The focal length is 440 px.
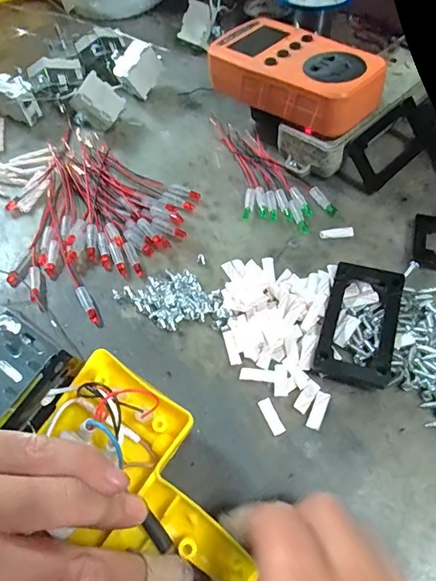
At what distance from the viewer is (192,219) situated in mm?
318

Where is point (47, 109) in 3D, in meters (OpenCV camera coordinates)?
(-0.156, -0.165, 0.398)

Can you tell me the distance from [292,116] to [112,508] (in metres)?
0.267

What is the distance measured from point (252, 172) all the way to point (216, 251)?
0.078m

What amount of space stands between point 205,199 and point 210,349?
12.3cm

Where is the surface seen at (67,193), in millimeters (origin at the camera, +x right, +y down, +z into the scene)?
(-116, -75, 337)

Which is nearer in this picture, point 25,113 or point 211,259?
point 211,259

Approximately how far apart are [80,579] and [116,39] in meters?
0.419

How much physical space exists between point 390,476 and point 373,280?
0.368 feet

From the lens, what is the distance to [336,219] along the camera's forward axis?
308mm

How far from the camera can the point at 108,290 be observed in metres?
0.287

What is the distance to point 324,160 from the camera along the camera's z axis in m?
0.311

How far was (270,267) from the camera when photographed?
288 millimetres

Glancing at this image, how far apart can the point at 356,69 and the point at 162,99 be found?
18.1cm

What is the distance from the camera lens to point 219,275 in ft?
0.964

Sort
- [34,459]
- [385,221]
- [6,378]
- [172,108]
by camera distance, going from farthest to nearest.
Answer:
[172,108]
[385,221]
[6,378]
[34,459]

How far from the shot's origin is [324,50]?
306 mm

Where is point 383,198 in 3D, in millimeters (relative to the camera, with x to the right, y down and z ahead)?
(121, -67, 318)

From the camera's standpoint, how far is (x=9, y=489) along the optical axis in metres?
0.152

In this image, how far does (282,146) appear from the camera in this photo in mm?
335

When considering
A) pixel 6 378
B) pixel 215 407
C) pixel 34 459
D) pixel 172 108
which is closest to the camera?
pixel 34 459

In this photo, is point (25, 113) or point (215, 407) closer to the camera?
point (215, 407)
